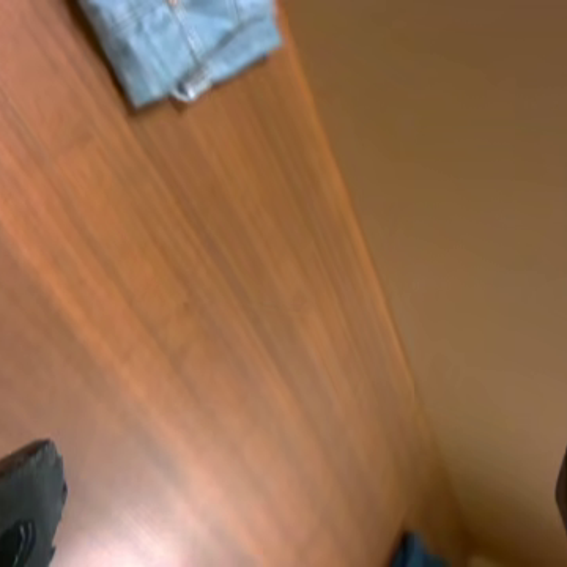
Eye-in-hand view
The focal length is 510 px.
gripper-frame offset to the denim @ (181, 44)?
103 millimeters to the left, 66 millimeters up, 365 millimeters forward.
